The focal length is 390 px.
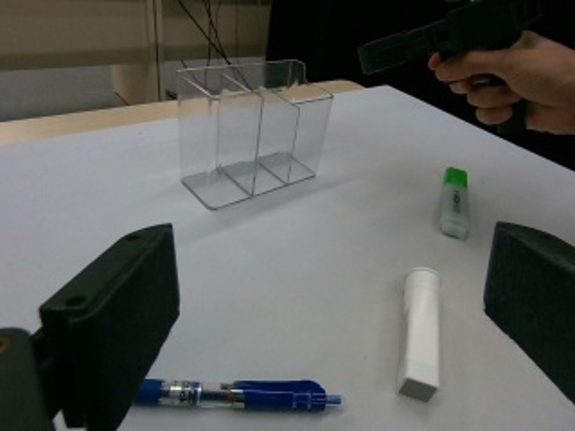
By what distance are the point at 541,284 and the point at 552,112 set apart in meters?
0.306

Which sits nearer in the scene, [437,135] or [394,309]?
[394,309]

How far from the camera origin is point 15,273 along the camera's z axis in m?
0.256

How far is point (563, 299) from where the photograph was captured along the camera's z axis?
7.1 cm

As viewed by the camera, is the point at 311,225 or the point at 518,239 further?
the point at 311,225

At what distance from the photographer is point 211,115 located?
0.290m

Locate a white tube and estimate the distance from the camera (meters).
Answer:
[421, 333], 0.232 meters

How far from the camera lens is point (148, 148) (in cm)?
40.5

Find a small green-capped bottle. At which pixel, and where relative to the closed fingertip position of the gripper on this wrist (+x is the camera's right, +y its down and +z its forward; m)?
(455, 203), offset (0.149, -0.019, 0.257)

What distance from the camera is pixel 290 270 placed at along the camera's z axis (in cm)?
29.1

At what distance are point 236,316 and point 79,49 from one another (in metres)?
1.614

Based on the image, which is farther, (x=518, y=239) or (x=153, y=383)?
(x=153, y=383)

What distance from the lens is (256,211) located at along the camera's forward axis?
344 mm

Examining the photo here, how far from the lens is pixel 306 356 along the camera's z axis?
0.768ft

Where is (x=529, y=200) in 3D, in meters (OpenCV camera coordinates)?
(0.271, -0.017, 0.426)

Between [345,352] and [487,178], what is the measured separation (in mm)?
323

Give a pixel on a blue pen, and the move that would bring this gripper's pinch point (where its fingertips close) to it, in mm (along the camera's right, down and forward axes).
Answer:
[234, 394], offset (-41, 85, 89)

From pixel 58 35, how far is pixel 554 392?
173.6cm

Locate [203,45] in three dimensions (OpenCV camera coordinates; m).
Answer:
(-0.376, -0.767, 1.773)

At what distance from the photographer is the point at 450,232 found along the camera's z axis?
1.144 feet
